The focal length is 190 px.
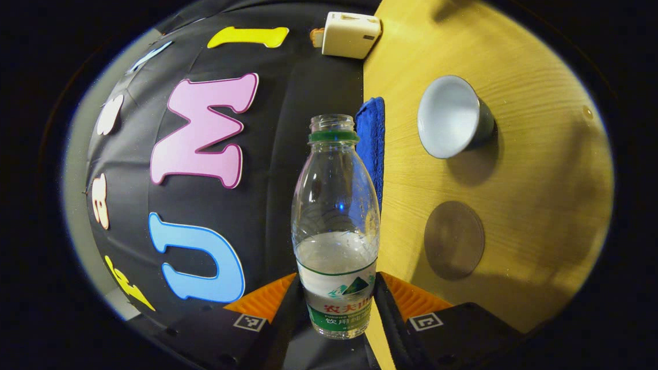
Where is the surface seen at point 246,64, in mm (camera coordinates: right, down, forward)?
(-249, -412, 394)

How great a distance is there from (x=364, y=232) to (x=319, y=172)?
0.149 feet

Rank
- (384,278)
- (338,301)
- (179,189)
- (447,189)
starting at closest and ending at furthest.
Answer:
1. (338,301)
2. (384,278)
3. (447,189)
4. (179,189)

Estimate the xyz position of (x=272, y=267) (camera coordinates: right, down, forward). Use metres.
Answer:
(-0.154, 0.251, 0.434)

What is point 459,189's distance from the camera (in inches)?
6.16

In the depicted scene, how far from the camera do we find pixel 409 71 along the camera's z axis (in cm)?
24.6

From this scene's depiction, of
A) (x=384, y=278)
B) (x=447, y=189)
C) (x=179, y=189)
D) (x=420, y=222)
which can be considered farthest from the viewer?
(x=179, y=189)

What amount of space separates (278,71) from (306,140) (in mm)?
262

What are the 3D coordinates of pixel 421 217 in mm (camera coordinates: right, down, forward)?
(124, 48, 220)

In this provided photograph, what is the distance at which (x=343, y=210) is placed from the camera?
96mm

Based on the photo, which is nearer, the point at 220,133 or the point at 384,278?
the point at 384,278

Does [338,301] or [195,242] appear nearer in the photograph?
[338,301]

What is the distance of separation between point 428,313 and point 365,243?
6.2 centimetres

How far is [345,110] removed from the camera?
48.3cm

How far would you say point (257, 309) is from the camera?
0.075 m

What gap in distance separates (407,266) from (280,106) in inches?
19.25

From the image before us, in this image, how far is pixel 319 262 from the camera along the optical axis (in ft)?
0.318

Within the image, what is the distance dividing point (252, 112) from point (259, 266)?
0.460 meters

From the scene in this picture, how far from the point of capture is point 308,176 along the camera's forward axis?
0.101 metres

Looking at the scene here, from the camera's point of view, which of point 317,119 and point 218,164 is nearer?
point 317,119

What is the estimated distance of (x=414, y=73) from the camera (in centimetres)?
23.0

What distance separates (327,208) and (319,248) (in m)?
0.027

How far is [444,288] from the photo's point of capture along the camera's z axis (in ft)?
0.472
